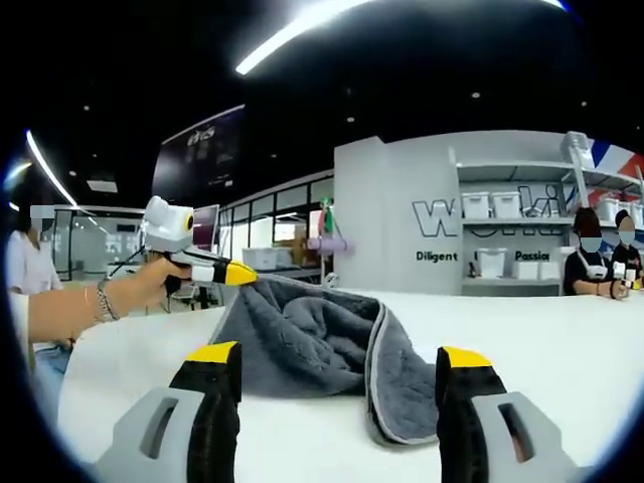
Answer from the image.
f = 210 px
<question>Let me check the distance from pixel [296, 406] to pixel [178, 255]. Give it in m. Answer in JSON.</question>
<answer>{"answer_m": 0.252}</answer>
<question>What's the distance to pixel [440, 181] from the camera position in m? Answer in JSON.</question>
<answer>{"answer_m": 2.332}</answer>
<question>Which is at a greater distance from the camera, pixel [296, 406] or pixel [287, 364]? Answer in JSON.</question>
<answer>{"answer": "pixel [287, 364]"}</answer>
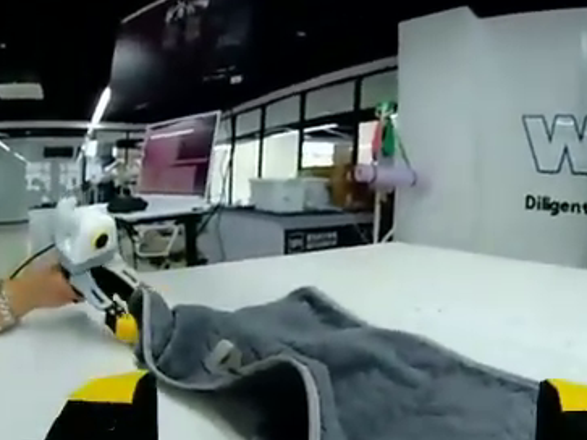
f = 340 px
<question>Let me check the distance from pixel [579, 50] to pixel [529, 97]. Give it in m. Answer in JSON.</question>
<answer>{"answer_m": 0.611}</answer>
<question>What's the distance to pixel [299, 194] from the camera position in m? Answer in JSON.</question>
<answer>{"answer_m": 2.534}</answer>
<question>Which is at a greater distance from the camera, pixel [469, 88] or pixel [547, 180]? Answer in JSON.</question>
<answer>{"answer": "pixel [469, 88]"}</answer>
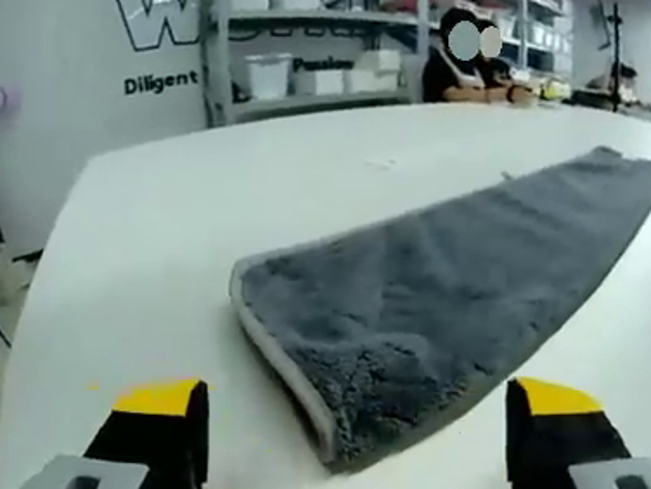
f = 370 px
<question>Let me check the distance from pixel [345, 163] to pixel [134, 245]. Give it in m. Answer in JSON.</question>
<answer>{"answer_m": 0.323}</answer>
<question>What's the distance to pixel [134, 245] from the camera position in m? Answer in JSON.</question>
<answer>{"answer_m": 0.329}</answer>
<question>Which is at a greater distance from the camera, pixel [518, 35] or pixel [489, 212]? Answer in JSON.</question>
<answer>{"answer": "pixel [518, 35]"}</answer>
